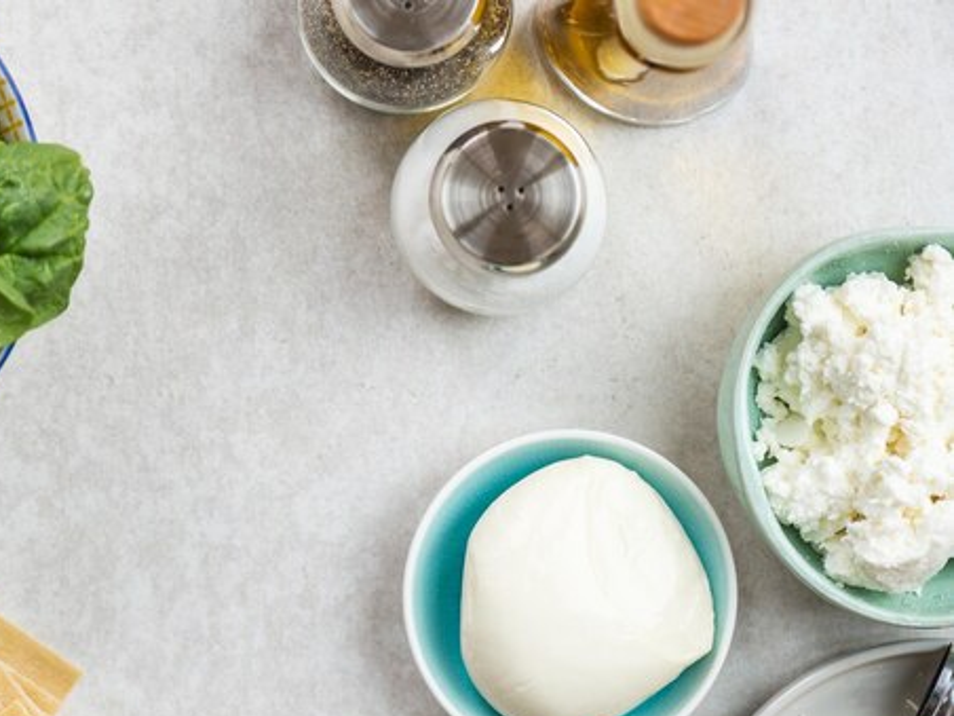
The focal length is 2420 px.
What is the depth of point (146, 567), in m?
0.87
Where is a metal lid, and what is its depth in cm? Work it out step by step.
Location: (507, 197)
Edge pixels: (437, 167), (581, 224)
Apparent size = √((581 − 437)² + (224 − 167)²) = 155 px
True size ≈ 5.3 cm
Depth = focal length × true size / apparent size = 2420 × 5.3 / 155 = 82.7 cm
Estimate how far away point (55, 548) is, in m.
0.87
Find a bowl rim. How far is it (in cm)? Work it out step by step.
Location: (720, 628)
Edge pixels: (408, 552), (729, 645)
Apparent size = √((729 − 408)² + (645 − 552)²) = 334 px
True size ≈ 11.7 cm
Depth = focal length × true size / apparent size = 2420 × 11.7 / 334 = 84.8 cm
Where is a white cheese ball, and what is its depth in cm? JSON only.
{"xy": [581, 598], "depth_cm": 83.0}
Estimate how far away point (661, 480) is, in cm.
85.4
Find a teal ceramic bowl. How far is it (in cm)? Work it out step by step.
Location: (446, 596)
Edge pixels: (416, 541), (720, 664)
Apparent size = √((720 − 416)² + (664 − 541)²) = 328 px
True size ≈ 11.6 cm
Depth = focal length × true size / apparent size = 2420 × 11.6 / 328 = 85.6 cm
